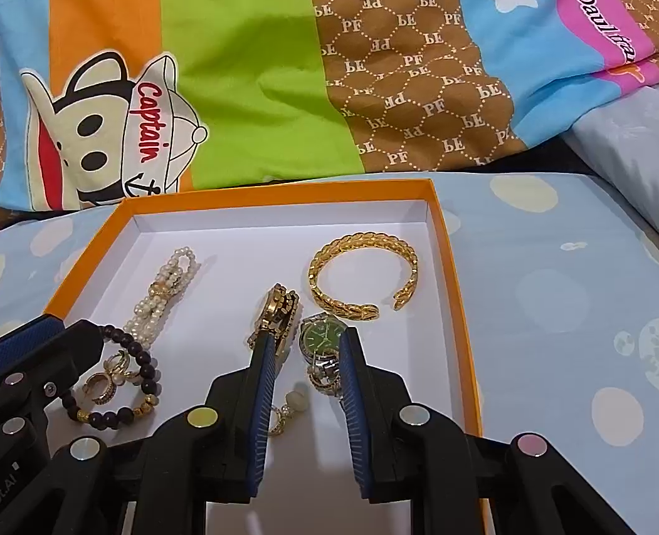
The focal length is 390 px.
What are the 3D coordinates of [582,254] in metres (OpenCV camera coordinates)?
(0.155, -0.006, 0.202)

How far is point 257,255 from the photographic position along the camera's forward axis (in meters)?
0.231

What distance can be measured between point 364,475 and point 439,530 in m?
0.023

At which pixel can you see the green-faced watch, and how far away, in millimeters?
[322,337], 175 millimeters

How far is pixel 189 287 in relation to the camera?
21.8 centimetres

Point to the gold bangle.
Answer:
[360, 278]

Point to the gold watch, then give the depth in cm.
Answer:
(278, 312), 18.4 cm

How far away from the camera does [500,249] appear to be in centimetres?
21.5

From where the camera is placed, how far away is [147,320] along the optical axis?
0.648 feet

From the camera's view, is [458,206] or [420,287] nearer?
[420,287]

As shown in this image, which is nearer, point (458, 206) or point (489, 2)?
point (458, 206)

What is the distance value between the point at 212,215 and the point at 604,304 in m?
0.246

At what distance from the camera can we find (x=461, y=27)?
305 millimetres

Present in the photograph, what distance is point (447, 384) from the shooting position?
15.7cm

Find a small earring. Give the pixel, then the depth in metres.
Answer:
(288, 405), 0.159 metres

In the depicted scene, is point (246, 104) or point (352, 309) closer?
point (352, 309)

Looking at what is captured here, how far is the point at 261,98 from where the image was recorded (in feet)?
1.095

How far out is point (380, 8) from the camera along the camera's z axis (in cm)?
29.2

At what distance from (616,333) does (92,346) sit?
0.243 meters

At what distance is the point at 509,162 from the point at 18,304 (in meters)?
0.408

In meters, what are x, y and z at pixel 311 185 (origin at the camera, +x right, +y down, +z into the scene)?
(-0.011, -0.049, 0.232)
